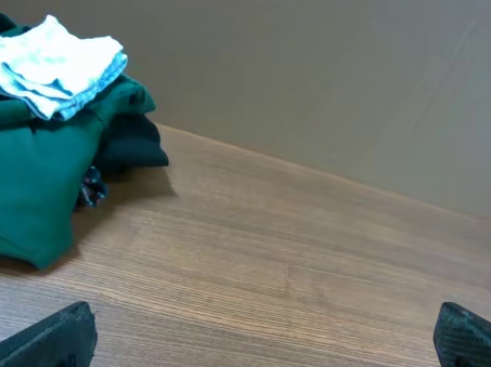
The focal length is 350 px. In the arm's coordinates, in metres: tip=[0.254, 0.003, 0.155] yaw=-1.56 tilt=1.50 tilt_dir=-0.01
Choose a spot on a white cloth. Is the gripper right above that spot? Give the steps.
White cloth: at (47, 68)
Spot straight below the gripper: below the picture
Gap right in the picture ~ -0.202 m
Gap up in the picture ~ 0.273 m
Picture right, in the arm's axes = (cos(yaw), sin(yaw)) = (cos(-1.56), sin(-1.56)) = (0.011, -1.000)
Picture up, in the arm's axes = (-sin(yaw), cos(yaw)) = (1.000, 0.011)
Move = gap right * picture right + gap up * picture up = -0.202 * (0.011, -1.000) + 0.273 * (1.000, 0.011) = (0.271, 0.205) m
Goal = tip + move = (0.254, 0.003) + (0.271, 0.205) = (0.525, 0.208) m
Distance to move = sqrt(0.271**2 + 0.205**2) = 0.340 m
Lined up (within 0.02 m)? 0.340 >= 0.02, so no
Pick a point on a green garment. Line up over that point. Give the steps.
Green garment: at (5, 161)
Spot straight below the gripper: below the picture
Gap right in the picture ~ -0.192 m
Gap up in the picture ~ 0.194 m
Picture right, in the arm's axes = (cos(yaw), sin(yaw)) = (cos(-1.56), sin(-1.56)) = (0.011, -1.000)
Picture up, in the arm's axes = (-sin(yaw), cos(yaw)) = (1.000, 0.011)
Move = gap right * picture right + gap up * picture up = -0.192 * (0.011, -1.000) + 0.194 * (1.000, 0.011) = (0.192, 0.194) m
Goal = tip + move = (0.254, 0.003) + (0.192, 0.194) = (0.446, 0.197) m
Distance to move = sqrt(0.192**2 + 0.194**2) = 0.273 m
Lined up before moving (within 0.02 m)? 0.273 >= 0.02, so no
